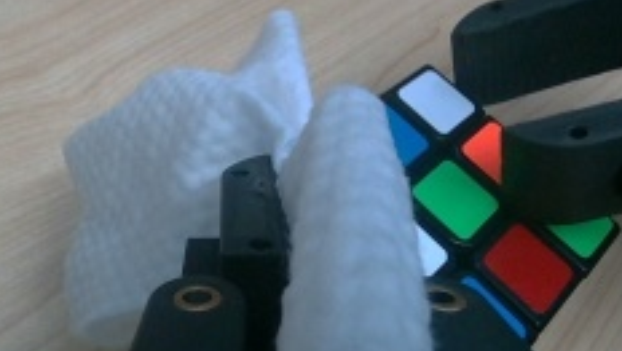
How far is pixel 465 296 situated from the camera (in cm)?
7.8

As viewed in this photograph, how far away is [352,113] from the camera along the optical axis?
85 mm

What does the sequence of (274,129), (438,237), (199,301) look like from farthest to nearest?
(438,237), (274,129), (199,301)

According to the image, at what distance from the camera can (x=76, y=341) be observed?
5.35 inches

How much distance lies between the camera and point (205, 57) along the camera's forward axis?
0.658ft

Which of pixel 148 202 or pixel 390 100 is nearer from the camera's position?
pixel 148 202

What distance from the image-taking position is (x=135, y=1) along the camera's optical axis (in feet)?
0.68

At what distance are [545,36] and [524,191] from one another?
44mm

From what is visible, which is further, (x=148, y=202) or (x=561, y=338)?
(x=561, y=338)

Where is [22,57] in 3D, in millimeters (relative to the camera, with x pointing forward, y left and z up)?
(177, 93, 38)

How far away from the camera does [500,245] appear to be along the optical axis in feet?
0.39

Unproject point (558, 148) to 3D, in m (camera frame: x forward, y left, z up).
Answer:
(0.108, -0.042, 0.005)

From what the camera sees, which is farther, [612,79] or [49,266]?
[612,79]

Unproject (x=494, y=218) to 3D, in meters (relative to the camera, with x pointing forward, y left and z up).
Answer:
(0.121, -0.036, -0.009)

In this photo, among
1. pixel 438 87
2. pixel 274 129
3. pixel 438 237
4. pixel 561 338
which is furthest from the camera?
pixel 561 338

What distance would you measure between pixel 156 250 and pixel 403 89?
6.9 cm

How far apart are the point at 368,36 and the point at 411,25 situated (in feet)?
0.07

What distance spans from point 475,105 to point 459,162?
0.02 meters

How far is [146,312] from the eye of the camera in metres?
0.07

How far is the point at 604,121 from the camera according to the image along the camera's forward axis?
10.9 centimetres

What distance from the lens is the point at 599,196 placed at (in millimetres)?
116

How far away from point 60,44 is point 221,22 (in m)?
0.06
